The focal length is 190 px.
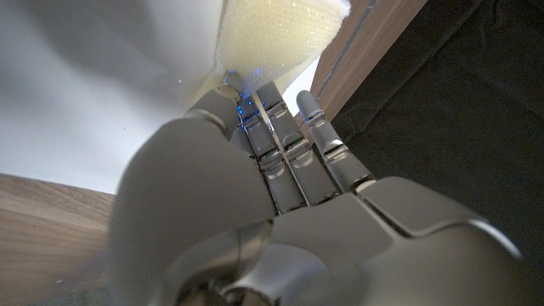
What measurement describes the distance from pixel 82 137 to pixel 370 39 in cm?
38.3

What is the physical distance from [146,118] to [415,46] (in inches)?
21.37

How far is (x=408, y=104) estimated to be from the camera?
48.9cm

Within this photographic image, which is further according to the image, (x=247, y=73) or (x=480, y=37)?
(x=480, y=37)

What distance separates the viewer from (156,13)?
0.087 m

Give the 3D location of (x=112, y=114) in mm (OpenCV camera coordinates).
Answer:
(-90, -23, 110)

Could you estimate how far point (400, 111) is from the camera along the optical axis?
51.2 centimetres

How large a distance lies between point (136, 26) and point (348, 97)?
0.580 m

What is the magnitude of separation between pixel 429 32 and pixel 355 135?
0.319m

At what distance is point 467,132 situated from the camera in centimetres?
42.5

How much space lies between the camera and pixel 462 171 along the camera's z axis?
471mm

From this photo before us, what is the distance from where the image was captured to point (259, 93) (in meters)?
0.123

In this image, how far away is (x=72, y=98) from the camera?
0.294 ft

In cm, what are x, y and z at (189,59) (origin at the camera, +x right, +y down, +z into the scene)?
(-4.8, -5.5, 11.6)

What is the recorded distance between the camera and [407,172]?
0.587m

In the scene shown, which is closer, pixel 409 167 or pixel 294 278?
pixel 294 278

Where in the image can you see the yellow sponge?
[276, 34]
